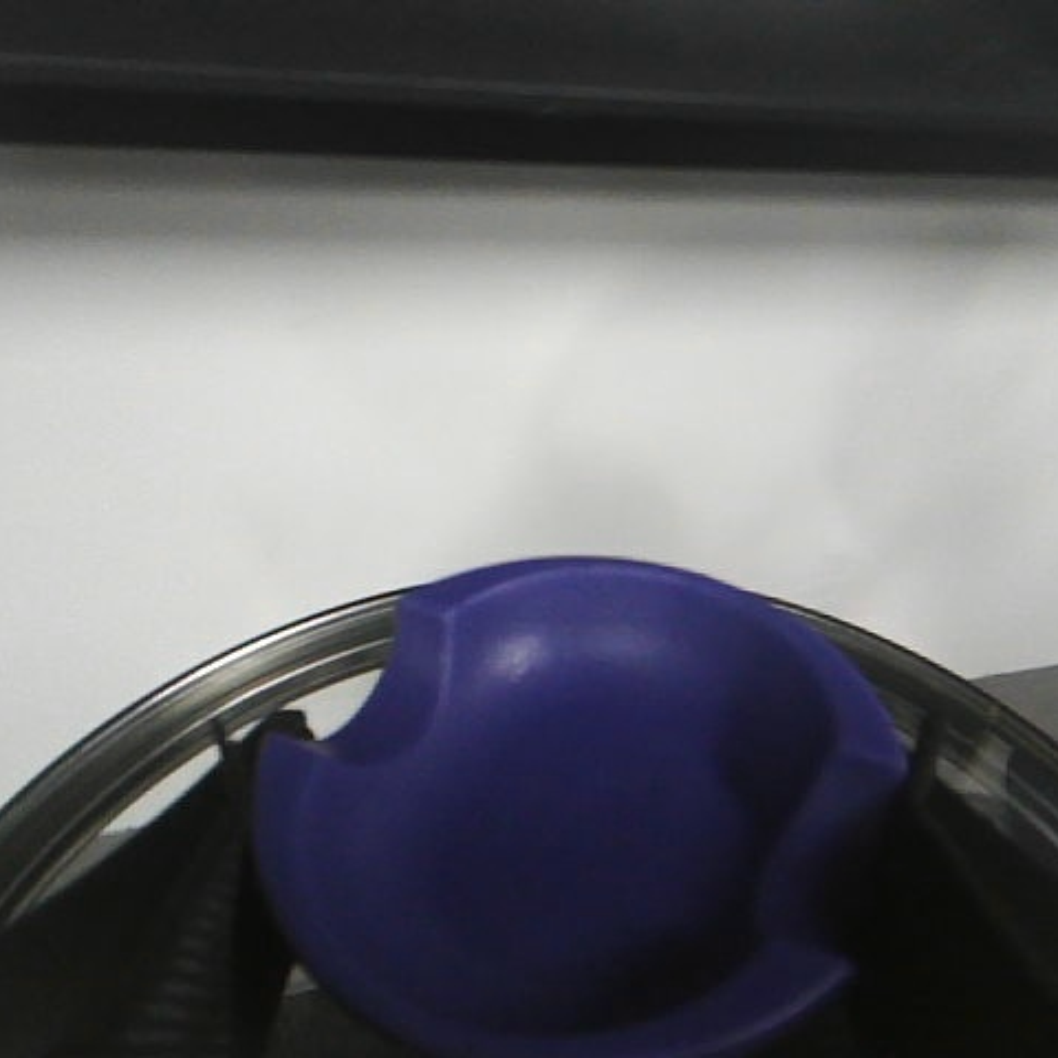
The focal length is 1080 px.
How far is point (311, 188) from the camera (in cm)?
37.0
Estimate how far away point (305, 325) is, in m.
0.39
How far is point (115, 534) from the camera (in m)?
0.41
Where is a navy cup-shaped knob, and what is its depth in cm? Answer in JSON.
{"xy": [585, 836], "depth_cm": 10.5}
